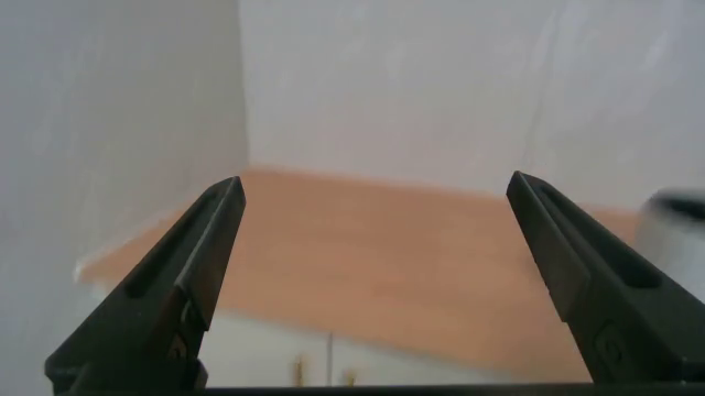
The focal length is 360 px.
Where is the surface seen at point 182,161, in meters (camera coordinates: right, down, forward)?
(-0.378, -0.090, 0.794)

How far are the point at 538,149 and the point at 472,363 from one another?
66.4 centimetres

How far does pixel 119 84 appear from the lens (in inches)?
24.41

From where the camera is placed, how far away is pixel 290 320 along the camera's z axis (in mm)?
466

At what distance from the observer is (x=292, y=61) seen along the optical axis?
95.5 cm

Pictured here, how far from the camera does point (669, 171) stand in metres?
0.843

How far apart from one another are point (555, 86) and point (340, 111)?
527mm

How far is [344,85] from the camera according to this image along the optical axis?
948 mm

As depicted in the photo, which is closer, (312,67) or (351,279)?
(351,279)

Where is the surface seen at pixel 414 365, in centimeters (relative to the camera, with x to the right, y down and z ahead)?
(8.6, 22.6, 49.2)

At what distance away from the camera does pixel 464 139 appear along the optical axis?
0.929 metres

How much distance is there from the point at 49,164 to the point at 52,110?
80mm

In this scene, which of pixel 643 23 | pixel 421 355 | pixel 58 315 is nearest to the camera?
pixel 421 355

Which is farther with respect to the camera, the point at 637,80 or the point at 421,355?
the point at 637,80

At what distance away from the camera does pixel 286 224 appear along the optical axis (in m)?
0.668

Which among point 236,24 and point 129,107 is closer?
point 129,107

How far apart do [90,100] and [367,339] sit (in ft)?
1.872

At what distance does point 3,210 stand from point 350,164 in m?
0.740

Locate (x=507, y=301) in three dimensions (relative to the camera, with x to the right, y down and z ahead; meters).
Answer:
(0.215, 0.139, 0.497)

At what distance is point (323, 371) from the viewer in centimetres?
56.1

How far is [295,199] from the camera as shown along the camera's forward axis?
771mm

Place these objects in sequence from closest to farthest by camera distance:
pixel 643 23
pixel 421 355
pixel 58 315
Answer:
1. pixel 421 355
2. pixel 58 315
3. pixel 643 23

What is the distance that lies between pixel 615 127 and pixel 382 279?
2.319 ft
